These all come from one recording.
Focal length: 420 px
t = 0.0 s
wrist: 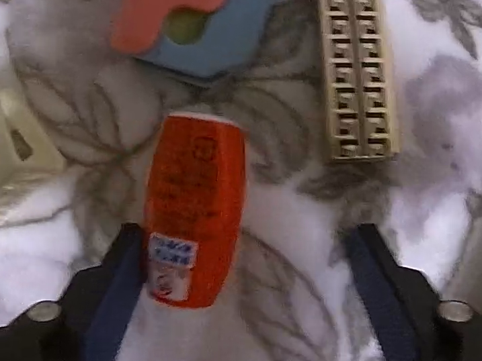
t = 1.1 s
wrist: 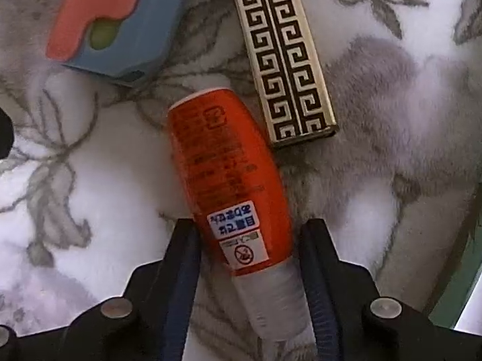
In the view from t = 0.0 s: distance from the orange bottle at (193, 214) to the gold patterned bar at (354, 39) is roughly 0.07 m
